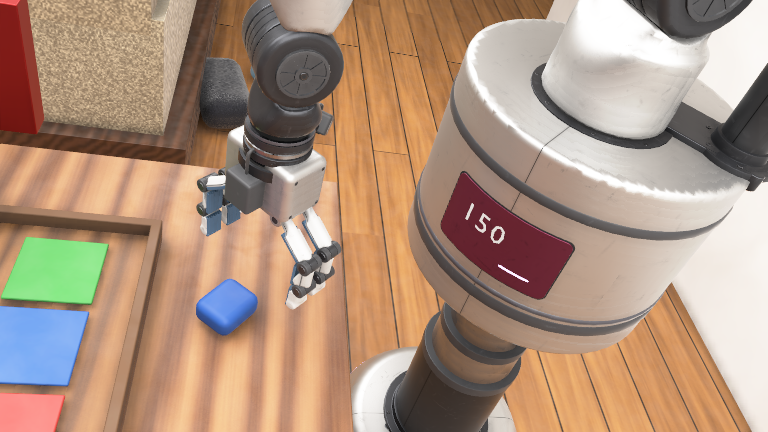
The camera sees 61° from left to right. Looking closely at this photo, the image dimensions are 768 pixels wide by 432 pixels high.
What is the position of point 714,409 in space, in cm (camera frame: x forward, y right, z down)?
(187.8, 95.8, 56.1)

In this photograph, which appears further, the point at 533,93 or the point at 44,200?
the point at 44,200

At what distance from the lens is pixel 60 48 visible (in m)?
1.688

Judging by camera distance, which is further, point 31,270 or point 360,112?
point 360,112

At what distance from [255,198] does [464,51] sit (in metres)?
2.726

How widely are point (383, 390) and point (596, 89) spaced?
29.73 inches

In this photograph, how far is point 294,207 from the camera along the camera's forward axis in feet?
1.964

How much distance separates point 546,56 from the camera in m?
0.756

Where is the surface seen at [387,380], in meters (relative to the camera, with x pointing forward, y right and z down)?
(1.220, 0.007, 0.310)

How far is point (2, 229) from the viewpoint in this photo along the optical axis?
0.750 m

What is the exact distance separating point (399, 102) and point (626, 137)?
207.5 cm

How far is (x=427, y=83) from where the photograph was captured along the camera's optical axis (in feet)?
9.338

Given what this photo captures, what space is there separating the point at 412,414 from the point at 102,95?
1.274 metres

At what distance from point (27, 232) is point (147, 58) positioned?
42.99 inches

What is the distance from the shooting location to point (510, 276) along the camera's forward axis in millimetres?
707

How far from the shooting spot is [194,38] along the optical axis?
2334 mm

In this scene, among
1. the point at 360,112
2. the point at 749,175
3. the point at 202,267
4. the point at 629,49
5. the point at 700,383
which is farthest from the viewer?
the point at 360,112

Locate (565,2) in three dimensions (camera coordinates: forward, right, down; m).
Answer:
(3.229, 0.904, -1.064)

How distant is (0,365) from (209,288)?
22.8 cm

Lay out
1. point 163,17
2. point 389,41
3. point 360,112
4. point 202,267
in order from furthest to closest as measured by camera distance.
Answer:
point 389,41, point 360,112, point 163,17, point 202,267

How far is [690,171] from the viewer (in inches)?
25.28

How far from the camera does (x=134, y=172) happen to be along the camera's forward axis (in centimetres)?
88.9

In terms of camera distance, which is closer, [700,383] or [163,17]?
[163,17]
